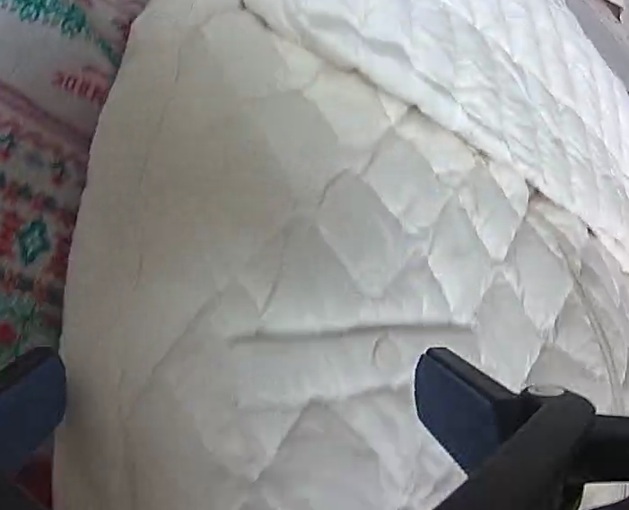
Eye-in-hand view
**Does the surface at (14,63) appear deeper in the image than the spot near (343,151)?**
No

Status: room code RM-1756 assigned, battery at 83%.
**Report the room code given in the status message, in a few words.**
RM-1756

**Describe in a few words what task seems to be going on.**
Handling or folding fabric

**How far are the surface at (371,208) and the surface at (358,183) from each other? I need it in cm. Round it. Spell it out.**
One centimetre

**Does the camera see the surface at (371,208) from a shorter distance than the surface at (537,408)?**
No

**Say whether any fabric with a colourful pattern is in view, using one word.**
Yes

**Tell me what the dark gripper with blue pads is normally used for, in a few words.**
Grasping and holding objects

